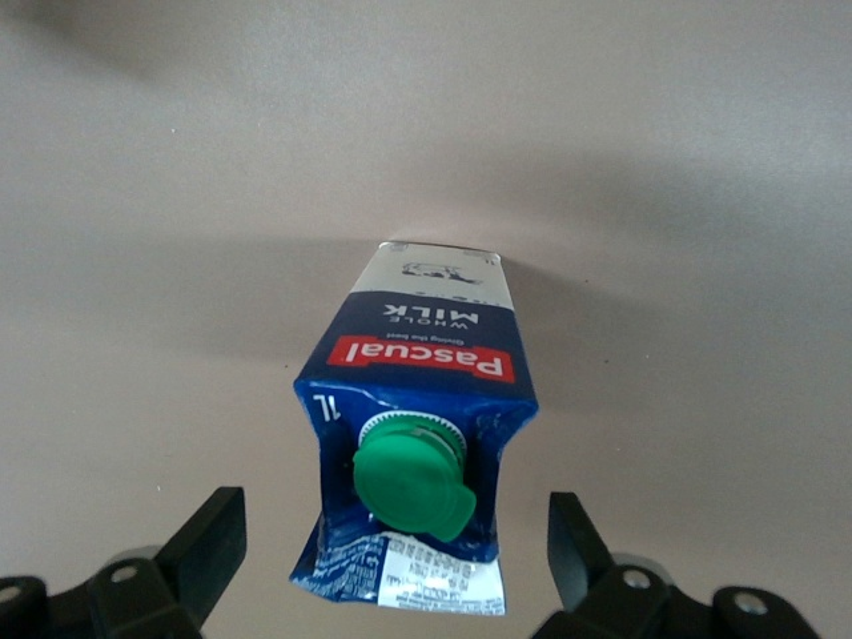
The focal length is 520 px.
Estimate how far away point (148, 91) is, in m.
0.29
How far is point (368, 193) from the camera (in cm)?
30.8
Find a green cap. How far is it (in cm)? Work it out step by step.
Position in the image: (410, 475)
Edge pixels: (403, 531), (429, 416)
Size in the image = √((429 - 403)² + (531 - 416)²) = 118 px
Real size ≈ 3.3 cm
Distance = focal length · real size / size in the image = 520 · 3.3 / 118 = 14.5 cm
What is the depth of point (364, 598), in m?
0.15
